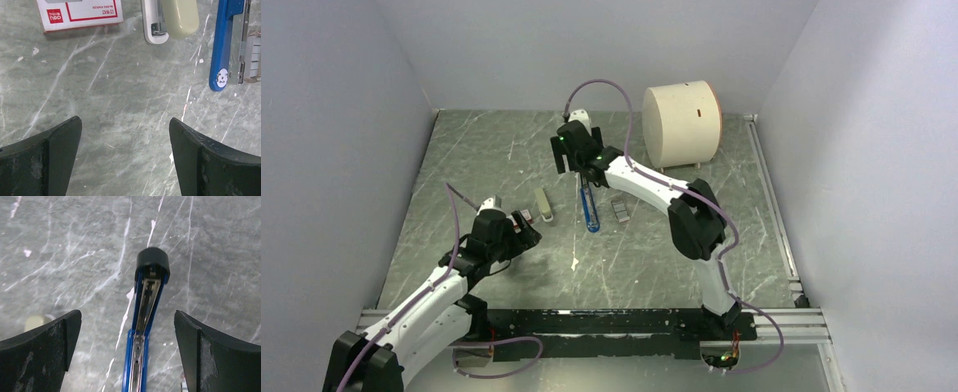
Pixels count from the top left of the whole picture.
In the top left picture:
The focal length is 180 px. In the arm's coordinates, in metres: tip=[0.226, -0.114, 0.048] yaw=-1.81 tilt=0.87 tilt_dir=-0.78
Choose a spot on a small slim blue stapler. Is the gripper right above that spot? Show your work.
Small slim blue stapler: pixel (222, 40)
Spot straight below the gripper: (104, 109)
Error right in the picture ≈ 0.172 m
Error up in the picture ≈ 0.082 m
Picture right, in the arm's axes = (cos(yaw), sin(yaw)) = (cos(-1.81), sin(-1.81)) = (-0.237, -0.972)
Picture up, in the arm's axes = (-sin(yaw), cos(yaw)) = (0.972, -0.237)
Move = error right * picture right + error up * picture up = 0.172 * (-0.237, -0.972) + 0.082 * (0.972, -0.237) = (0.039, -0.187) m
Goal = tip + move = (0.226, -0.114) + (0.039, -0.187) = (0.265, -0.301) m
Distance to move = sqrt(0.039^2 + (-0.187)^2) = 0.191 m
Lined up (within 0.02 m)? 0.191 >= 0.02, so no
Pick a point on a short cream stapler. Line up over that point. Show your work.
Short cream stapler: pixel (171, 16)
Spot straight below the gripper: (104, 109)
Error right in the picture ≈ 0.043 m
Error up in the picture ≈ 0.087 m
Picture right, in the arm's axes = (cos(yaw), sin(yaw)) = (cos(-1.81), sin(-1.81)) = (-0.237, -0.972)
Picture up, in the arm's axes = (-sin(yaw), cos(yaw)) = (0.972, -0.237)
Move = error right * picture right + error up * picture up = 0.043 * (-0.237, -0.972) + 0.087 * (0.972, -0.237) = (0.074, -0.062) m
Goal = tip + move = (0.226, -0.114) + (0.074, -0.062) = (0.300, -0.176) m
Distance to move = sqrt(0.074^2 + (-0.062)^2) = 0.097 m
Lined up before the move (within 0.02 m)? 0.097 >= 0.02, so no
